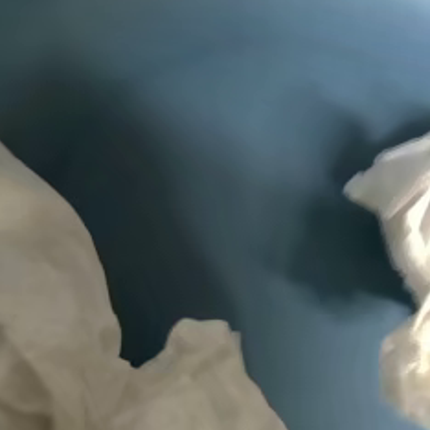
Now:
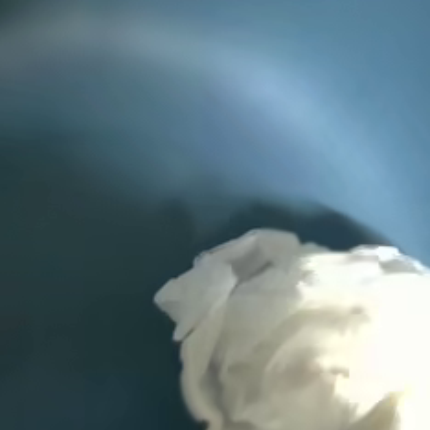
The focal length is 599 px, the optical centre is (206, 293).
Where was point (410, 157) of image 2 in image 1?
out of view
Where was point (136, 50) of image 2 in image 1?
out of view
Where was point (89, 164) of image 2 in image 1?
[271, 66]
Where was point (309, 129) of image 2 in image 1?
out of view
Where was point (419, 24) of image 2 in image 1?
out of view
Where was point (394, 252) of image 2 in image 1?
out of view
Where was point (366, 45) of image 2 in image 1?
out of view
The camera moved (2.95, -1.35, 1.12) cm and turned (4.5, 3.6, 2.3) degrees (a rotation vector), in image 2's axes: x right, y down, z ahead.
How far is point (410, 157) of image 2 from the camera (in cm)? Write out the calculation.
In image 1: out of view, so can't triangulate
Depth ≈ 12.2 cm
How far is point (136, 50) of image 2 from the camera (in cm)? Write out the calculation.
In image 1: out of view, so can't triangulate
Depth ≈ 12.4 cm
